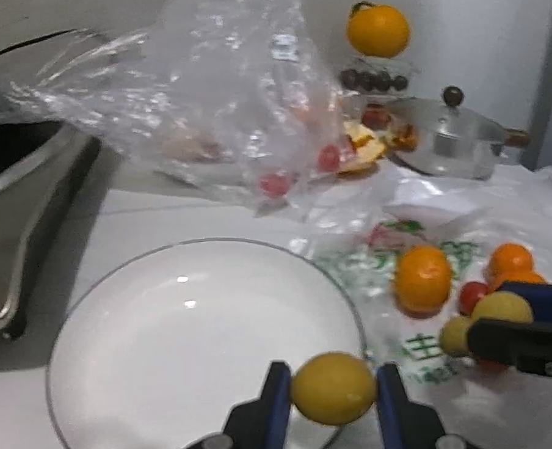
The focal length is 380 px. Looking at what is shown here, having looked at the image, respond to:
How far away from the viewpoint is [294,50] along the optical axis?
35.2cm

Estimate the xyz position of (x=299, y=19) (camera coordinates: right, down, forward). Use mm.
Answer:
(17, -219, 354)

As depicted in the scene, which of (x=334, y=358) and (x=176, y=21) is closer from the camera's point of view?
(x=334, y=358)

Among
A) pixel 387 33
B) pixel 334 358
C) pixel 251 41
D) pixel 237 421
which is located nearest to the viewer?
pixel 237 421

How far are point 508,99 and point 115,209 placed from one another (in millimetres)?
869

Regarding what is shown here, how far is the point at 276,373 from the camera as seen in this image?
0.107m

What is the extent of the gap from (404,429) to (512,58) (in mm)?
922

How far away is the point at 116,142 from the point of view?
1.147ft

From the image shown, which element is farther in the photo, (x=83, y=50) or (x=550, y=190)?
(x=83, y=50)

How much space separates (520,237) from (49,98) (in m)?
0.465

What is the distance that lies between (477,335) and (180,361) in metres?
0.161

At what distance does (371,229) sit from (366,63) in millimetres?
376

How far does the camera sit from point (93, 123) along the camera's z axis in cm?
33.6

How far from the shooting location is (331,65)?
628mm

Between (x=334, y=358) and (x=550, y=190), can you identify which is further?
(x=550, y=190)

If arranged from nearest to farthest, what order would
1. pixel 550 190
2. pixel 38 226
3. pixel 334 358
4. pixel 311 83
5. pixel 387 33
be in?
pixel 334 358, pixel 38 226, pixel 550 190, pixel 311 83, pixel 387 33

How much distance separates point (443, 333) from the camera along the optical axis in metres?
0.209

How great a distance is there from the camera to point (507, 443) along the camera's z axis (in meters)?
0.150

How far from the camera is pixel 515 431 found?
15.5 cm

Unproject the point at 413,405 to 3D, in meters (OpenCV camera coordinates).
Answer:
(0.036, 0.047, 0.085)

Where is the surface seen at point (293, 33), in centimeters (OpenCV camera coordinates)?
(1.1, -19.8, 35.0)

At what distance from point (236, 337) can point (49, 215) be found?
19.9 cm

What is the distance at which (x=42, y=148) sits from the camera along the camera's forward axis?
28.8 centimetres
